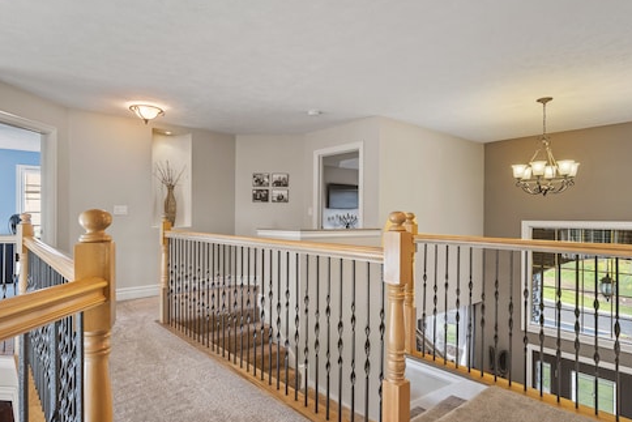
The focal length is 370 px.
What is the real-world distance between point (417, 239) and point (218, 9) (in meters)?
2.23

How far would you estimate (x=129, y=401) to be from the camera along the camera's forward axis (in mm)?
2146

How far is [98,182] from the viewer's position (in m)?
4.34

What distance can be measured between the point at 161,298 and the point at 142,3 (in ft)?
8.60

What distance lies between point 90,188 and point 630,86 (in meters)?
5.82

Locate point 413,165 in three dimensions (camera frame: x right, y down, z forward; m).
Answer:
(1.35, -0.64, 5.31)

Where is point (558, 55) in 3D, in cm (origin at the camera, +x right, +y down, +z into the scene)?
(188, -121, 306)

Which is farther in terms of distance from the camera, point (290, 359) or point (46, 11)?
point (290, 359)

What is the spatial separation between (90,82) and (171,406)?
9.63 ft

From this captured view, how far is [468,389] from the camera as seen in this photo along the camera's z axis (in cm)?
287

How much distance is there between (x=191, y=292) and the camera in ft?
11.0

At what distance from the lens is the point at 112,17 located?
2296 millimetres

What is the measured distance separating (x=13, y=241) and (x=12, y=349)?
1134 mm

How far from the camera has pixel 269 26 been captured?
250 cm

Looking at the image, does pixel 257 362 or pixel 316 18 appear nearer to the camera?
pixel 316 18

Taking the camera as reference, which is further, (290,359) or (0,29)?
(290,359)

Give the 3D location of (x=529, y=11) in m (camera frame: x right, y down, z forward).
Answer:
(1.31, -1.23, 2.40)

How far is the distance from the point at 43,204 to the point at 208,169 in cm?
206

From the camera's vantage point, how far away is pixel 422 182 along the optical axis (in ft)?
18.0

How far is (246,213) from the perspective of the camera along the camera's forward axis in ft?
18.4

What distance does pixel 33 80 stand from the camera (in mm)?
3268

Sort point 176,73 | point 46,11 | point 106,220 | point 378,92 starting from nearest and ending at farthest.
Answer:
point 106,220 < point 46,11 < point 176,73 < point 378,92

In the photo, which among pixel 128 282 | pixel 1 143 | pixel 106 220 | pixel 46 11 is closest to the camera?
pixel 106 220
